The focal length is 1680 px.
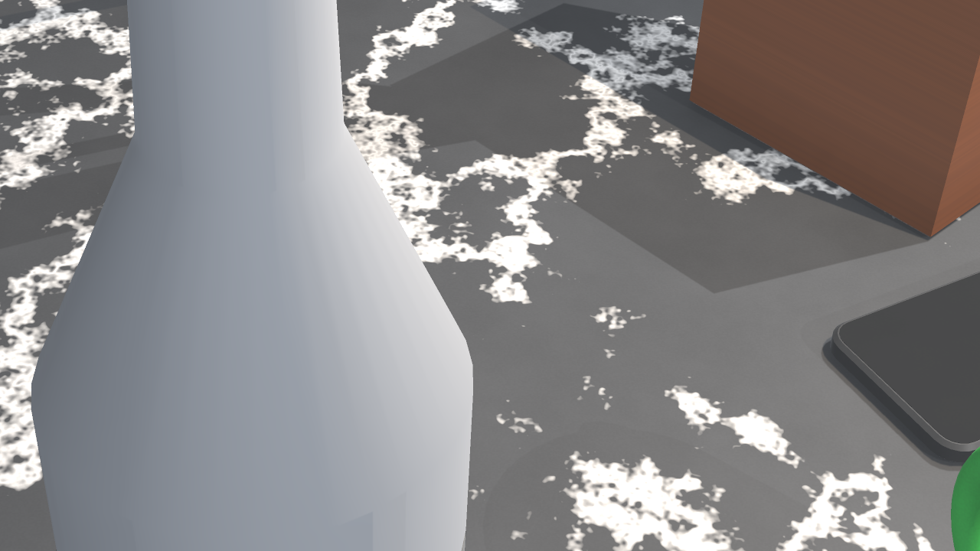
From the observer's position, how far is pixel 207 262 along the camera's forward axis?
25.0cm

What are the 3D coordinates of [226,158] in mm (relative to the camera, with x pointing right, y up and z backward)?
(-38, 17, -243)

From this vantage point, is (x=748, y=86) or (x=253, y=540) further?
(x=748, y=86)

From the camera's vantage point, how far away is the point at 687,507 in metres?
0.52

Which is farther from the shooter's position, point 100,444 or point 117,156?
point 117,156

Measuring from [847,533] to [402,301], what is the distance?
28.8 cm

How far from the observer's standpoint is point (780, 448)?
1.790 feet

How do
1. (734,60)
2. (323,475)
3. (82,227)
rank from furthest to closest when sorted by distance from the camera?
1. (734,60)
2. (82,227)
3. (323,475)

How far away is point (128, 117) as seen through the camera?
26.49 inches

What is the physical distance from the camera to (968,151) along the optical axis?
2.025 feet

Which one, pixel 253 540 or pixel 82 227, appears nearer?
pixel 253 540

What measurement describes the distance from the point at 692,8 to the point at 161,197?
1.766ft

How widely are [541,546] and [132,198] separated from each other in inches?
11.01

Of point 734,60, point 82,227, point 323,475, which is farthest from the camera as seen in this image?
point 734,60

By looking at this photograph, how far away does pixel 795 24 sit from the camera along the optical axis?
0.64 m

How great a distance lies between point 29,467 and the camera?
52.4cm

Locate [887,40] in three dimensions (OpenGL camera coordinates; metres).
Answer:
(0.144, 0.085, -0.608)

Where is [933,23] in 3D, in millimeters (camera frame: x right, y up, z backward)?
(156, 89, -590)

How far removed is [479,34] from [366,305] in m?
0.48

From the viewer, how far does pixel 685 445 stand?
0.55 m

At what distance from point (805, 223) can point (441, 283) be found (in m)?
0.14

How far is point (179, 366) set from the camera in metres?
0.26

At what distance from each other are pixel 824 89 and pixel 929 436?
0.16 m
